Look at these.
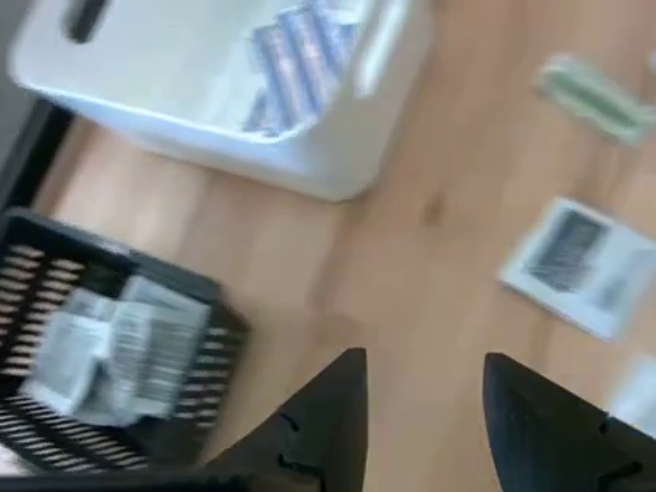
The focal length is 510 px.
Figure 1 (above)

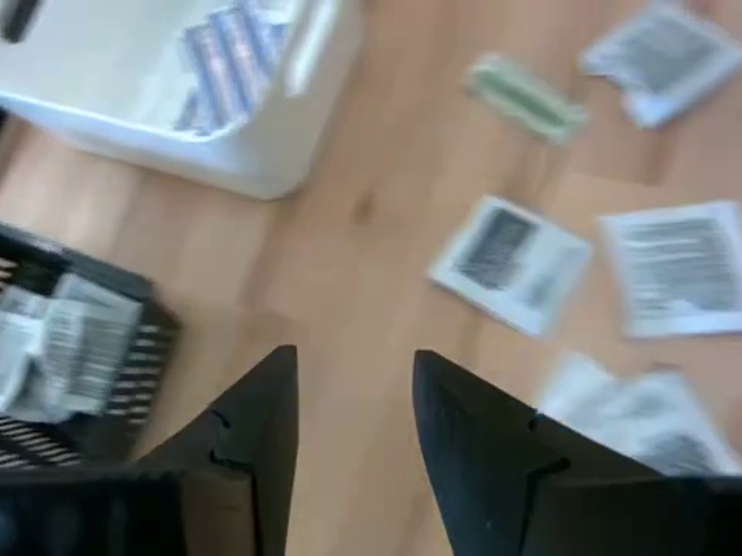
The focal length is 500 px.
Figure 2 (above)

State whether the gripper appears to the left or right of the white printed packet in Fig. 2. Left.
